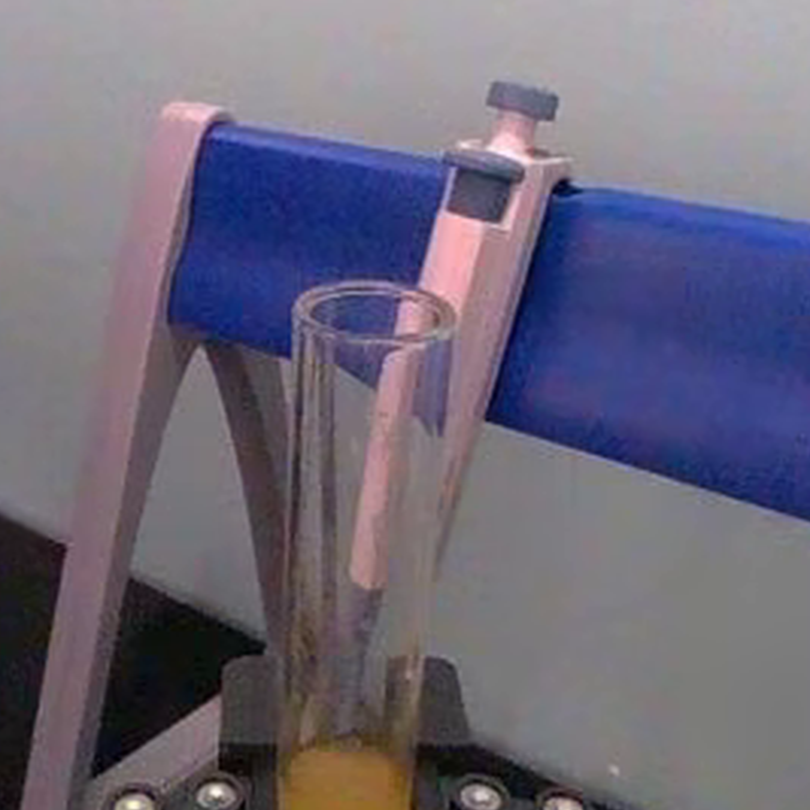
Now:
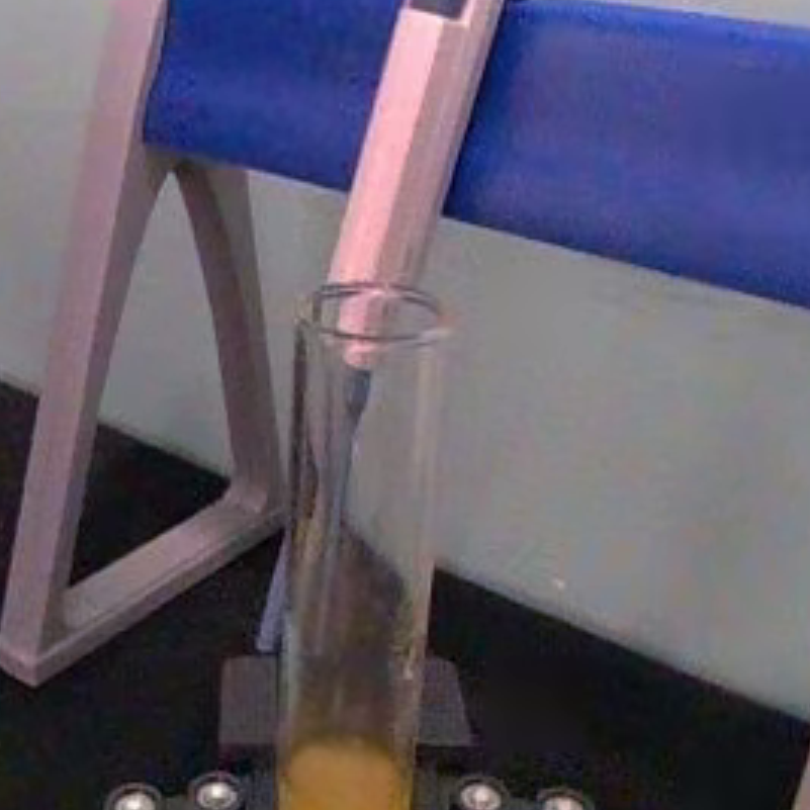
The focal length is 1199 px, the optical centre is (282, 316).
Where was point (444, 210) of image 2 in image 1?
[488, 413]
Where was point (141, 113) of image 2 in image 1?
[167, 285]
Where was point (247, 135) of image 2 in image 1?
[277, 314]
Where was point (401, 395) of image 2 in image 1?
moved
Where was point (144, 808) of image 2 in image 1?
on the gripper
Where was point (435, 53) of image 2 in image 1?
[478, 256]
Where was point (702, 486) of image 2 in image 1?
[770, 679]
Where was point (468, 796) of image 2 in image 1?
on the gripper
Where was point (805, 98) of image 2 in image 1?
out of view
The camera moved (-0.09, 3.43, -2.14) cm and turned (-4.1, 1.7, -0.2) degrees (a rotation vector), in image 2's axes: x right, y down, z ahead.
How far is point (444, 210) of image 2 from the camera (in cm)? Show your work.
In image 1: (488, 413)
Lens distortion: small
Without the rotation = (488, 413) rotated by (4.1, -1.7, 0.2) degrees = (451, 327)
Disparity in y = 327 - 210 = 117 px
Pixels from centre = 327 - 316 = 11 px
Depth = (focal length * move down - pixels from centre * move ahead) / disparity = (1199 * 3.43 - 11 * (-2.14)) / 117 = (4112.57 - (-23.54)) / 117 = 4136.11 / 117 = 35.4 cm
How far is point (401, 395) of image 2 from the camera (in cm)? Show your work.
In image 1: it moved, so can't triangulate
Depth by eye: about 11.7 cm
